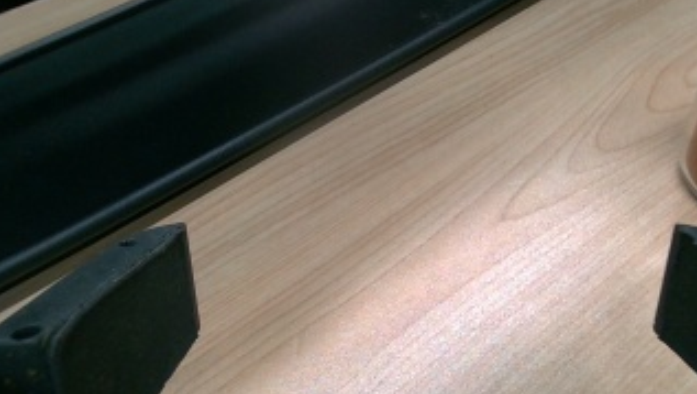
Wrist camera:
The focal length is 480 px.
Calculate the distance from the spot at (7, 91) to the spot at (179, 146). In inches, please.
Approx. 7.7 inches.
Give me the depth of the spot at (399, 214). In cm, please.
Approx. 22.7 centimeters.
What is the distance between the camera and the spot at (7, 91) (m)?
Approx. 0.376 meters.
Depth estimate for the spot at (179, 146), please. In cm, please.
Approx. 27.6 centimeters.
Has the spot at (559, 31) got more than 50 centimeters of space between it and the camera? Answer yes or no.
No.
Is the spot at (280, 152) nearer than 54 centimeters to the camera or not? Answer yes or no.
Yes.
